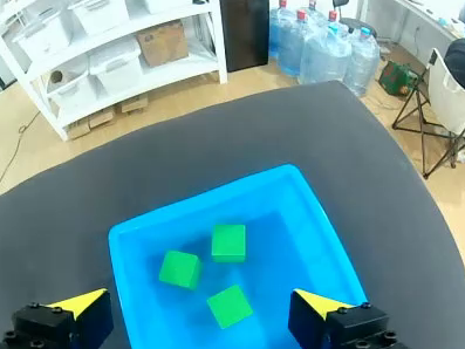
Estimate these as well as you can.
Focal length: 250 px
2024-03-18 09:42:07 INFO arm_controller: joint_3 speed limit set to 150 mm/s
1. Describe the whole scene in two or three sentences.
A blue tray with three green cubes sits on a dark grey surface, and two black and yellow gripper fingers reach in from the bottom edge. Behind it, on a light wood-coloured floor, are white shelves with plastic bins and a cardboard box, a group of large clear water bottles, and part of a folding chair.
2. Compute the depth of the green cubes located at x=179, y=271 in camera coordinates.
about 8.4 inches
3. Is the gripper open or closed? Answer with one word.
Open
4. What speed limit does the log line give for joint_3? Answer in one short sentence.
The speed limit is 150 mm/s.
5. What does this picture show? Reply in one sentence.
A robot gripper is positioned over a table that holds a blue tray with green cubes in it.
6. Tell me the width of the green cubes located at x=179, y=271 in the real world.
about 1.3 inches
